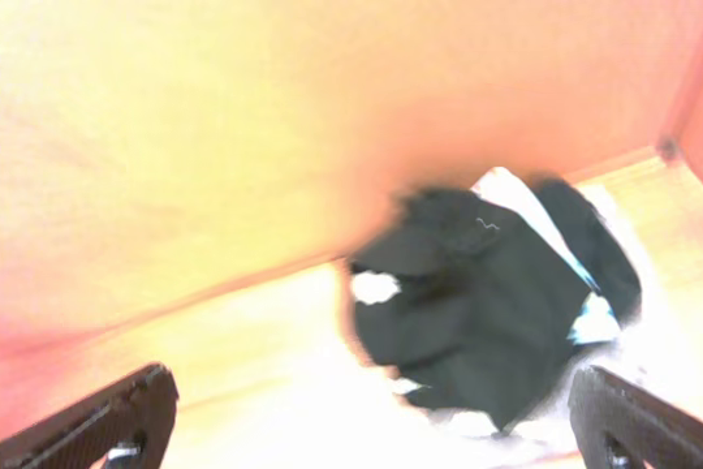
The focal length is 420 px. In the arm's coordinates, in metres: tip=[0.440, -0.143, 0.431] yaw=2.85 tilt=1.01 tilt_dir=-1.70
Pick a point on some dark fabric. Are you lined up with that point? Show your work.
Dark fabric: at (470, 331)
Where the gripper would land if lowered vertically: below the picture
Error right in the picture ≈ 0.019 m
Error up in the picture ≈ 0.113 m
Picture right, in the arm's axes = (cos(yaw), sin(yaw)) = (cos(2.85), sin(2.85)) = (-0.958, 0.287)
Picture up, in the arm's axes = (-sin(yaw), cos(yaw)) = (-0.287, -0.958)
Move = error right × picture right + error up × picture up = 0.019 × (-0.958, 0.287) + 0.113 × (-0.287, -0.958) = (-0.051, -0.103) m
Goal = tip + move = (0.440, -0.143) + (-0.051, -0.103) = (0.389, -0.246) m
Length of the move = √((-0.051)² + (-0.103)²) = 0.115 m
Lined up (within 0.02 m)? 0.115 ≥ 0.02, so no
